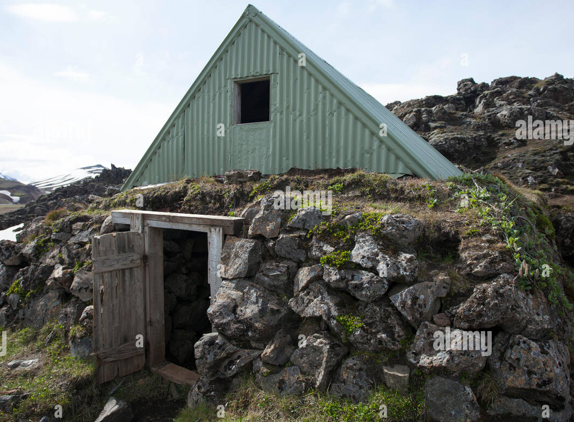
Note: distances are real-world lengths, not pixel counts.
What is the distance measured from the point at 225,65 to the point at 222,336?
7954mm

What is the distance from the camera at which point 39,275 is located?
10.0m

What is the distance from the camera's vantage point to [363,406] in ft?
14.5

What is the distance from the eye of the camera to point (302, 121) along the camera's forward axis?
924 centimetres

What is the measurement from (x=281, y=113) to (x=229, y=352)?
6.30 meters

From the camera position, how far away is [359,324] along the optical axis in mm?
4926

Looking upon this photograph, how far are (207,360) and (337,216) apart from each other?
3.44 m

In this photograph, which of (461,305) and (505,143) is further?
(505,143)

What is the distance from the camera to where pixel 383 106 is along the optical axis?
559 inches

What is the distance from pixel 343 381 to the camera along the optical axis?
4.75 metres

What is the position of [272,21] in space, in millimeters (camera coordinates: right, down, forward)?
(-401, -5302, 10025)

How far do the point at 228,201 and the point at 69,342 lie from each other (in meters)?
4.94

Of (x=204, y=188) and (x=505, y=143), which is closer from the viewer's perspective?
(x=204, y=188)

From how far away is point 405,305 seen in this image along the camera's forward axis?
4699 mm

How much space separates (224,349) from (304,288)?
6.02 feet

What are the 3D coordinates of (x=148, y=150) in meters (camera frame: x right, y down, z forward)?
(-4.69, -2.04, 12.15)

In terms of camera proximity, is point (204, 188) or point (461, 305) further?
point (204, 188)

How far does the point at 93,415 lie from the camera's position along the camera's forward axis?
682cm

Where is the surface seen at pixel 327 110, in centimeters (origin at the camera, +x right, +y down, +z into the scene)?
(103, -255, 888)

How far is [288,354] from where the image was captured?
5.48 m

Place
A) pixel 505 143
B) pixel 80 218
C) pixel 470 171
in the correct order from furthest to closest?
1. pixel 505 143
2. pixel 80 218
3. pixel 470 171

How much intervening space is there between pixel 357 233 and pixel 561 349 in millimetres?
3287

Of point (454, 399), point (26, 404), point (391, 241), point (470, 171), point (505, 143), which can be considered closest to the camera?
point (454, 399)
